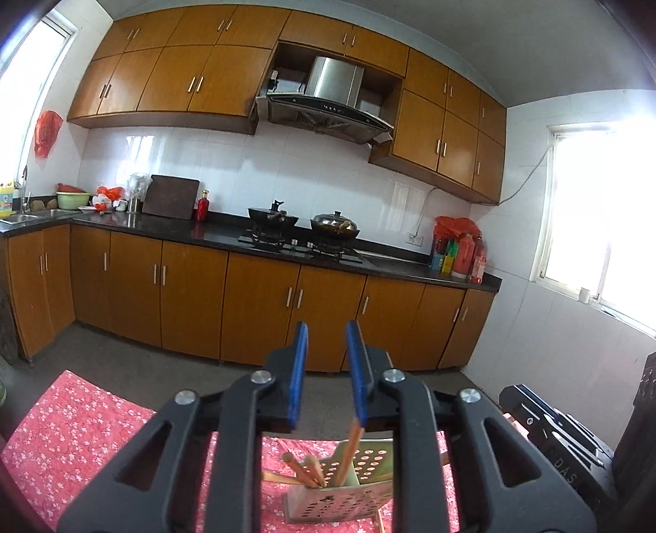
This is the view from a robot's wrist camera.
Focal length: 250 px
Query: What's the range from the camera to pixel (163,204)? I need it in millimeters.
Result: about 1459 millimeters
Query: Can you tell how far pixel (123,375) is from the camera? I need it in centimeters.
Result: about 91.9 centimeters
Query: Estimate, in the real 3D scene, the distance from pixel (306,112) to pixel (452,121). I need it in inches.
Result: about 42.4 inches
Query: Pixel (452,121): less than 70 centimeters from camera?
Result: no
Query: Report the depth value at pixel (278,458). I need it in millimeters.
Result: about 310 millimeters
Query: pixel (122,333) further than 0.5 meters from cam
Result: yes
